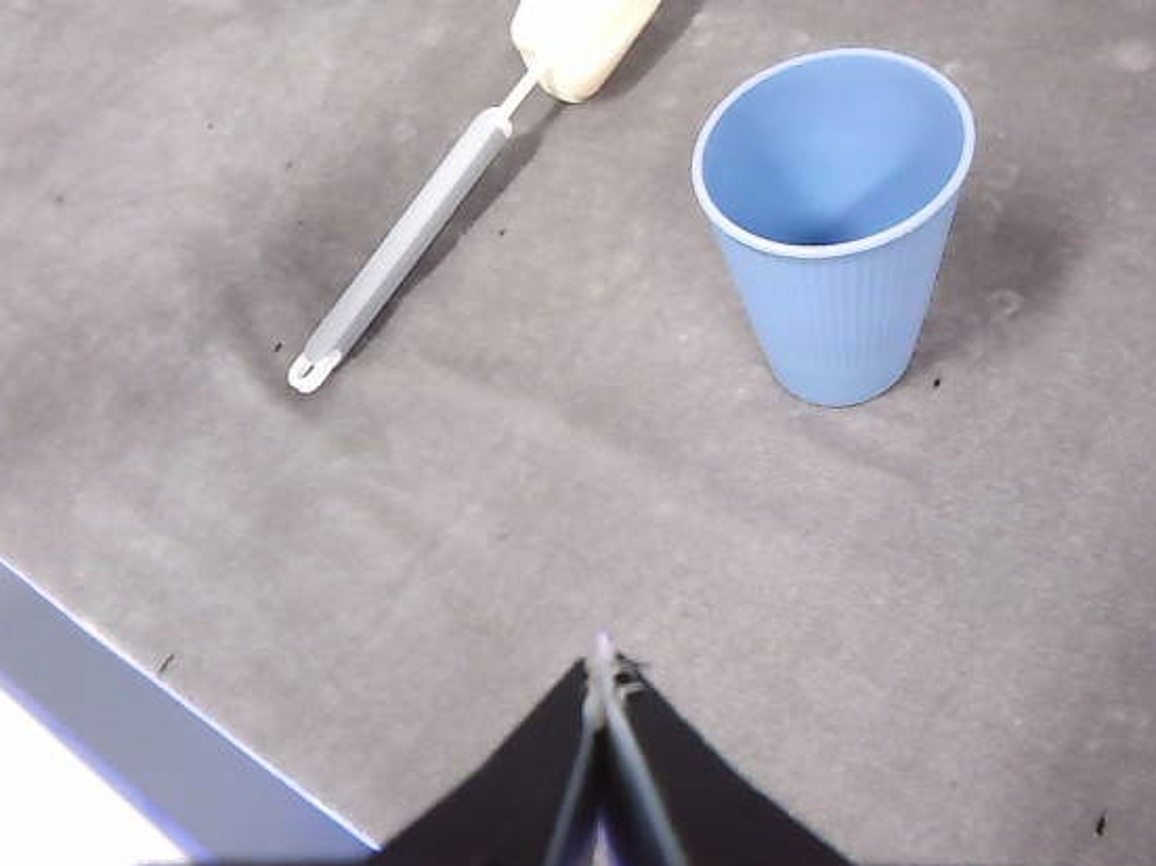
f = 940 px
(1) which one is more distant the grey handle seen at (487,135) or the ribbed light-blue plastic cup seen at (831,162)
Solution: the grey handle
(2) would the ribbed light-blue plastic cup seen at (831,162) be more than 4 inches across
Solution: no
